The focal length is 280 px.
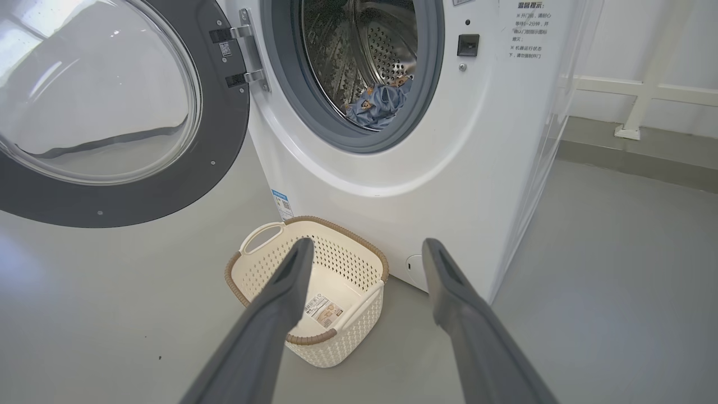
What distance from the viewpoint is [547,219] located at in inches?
27.88

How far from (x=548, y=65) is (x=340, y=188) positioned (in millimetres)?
369

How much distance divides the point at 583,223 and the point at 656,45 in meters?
0.563

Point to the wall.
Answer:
(678, 56)

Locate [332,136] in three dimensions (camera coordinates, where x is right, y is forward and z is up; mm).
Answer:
(-44, 502, 110)

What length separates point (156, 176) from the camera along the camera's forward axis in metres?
0.466

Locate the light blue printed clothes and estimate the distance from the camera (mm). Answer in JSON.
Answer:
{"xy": [378, 104], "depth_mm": 511}

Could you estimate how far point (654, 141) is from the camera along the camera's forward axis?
847 millimetres

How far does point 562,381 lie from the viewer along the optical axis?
0.406 m

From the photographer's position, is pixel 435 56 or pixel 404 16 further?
pixel 404 16

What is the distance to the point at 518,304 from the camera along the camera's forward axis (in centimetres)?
52.0

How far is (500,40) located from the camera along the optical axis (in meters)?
0.254

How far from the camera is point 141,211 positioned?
48.0 centimetres

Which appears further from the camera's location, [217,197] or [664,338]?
[217,197]

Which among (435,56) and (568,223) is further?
(568,223)

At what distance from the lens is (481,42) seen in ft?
0.909

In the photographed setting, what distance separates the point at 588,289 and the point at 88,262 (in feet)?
4.082

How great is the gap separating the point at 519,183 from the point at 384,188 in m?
0.214

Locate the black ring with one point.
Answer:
[185,186]

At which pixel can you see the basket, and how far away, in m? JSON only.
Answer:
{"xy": [336, 341], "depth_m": 0.388}

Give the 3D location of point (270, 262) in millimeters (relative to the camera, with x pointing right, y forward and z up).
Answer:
(-182, 589, -136)
